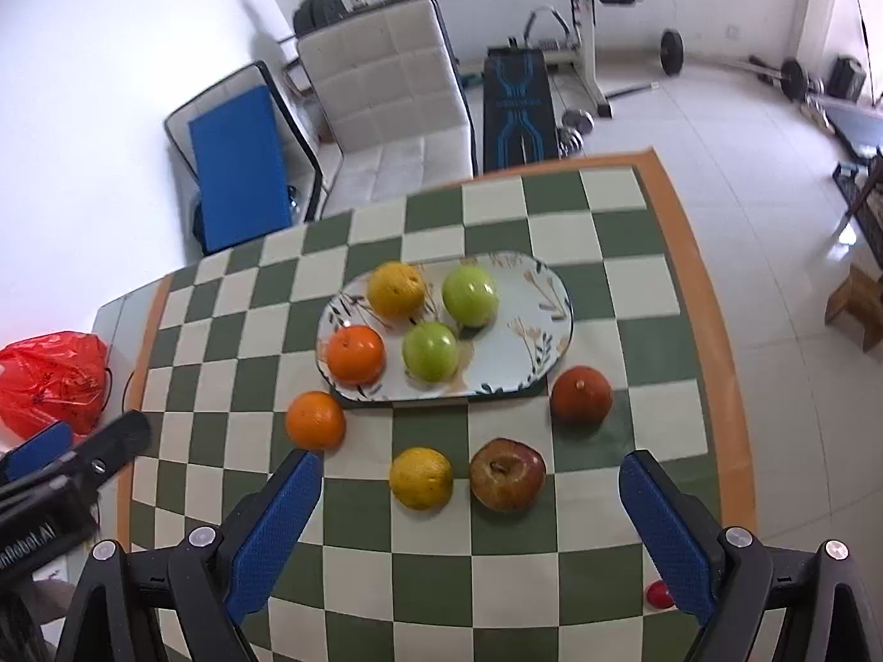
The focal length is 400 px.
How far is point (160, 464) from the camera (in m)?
0.427
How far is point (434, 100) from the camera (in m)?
0.915
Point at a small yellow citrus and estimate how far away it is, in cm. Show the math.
Location: (419, 474)
Edges: (388, 478), (452, 478)
Span in the image = 452 - 388 = 64 px
Actual span ≈ 5.4 cm
Depth = focal length · actual span / span in the image = 400 · 5.4 / 64 = 33.8 cm
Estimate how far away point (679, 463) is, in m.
0.316
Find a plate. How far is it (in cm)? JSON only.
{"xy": [508, 355], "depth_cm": 38.3}
